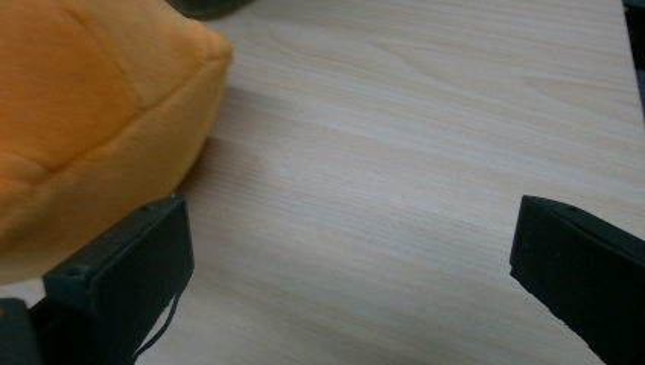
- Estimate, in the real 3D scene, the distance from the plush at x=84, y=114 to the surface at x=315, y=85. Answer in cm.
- 12.0 cm
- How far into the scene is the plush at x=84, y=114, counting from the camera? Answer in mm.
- 88 mm
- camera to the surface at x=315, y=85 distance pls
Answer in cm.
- 18.6 cm
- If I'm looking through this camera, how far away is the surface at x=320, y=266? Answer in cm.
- 13.7 cm
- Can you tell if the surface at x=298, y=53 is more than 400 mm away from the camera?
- no
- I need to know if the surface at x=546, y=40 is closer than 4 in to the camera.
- no
